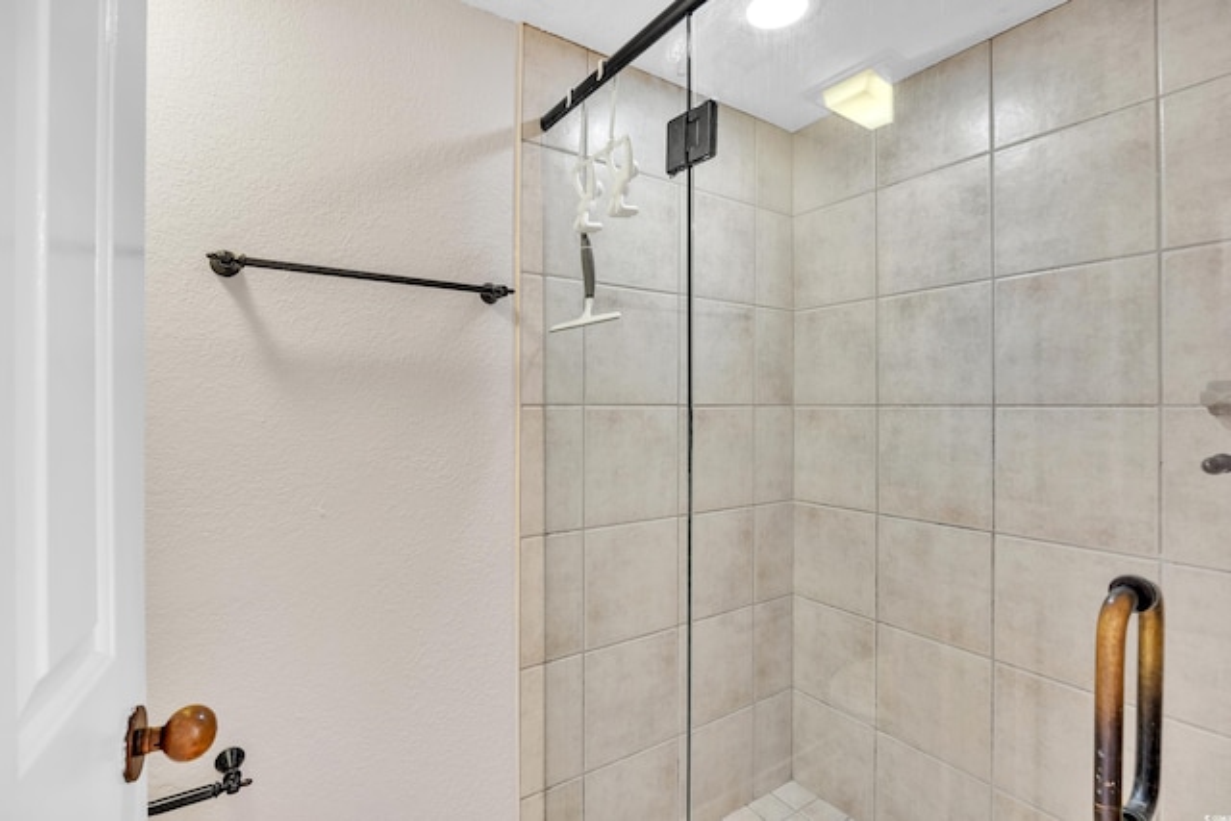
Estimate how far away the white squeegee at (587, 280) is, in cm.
126.0
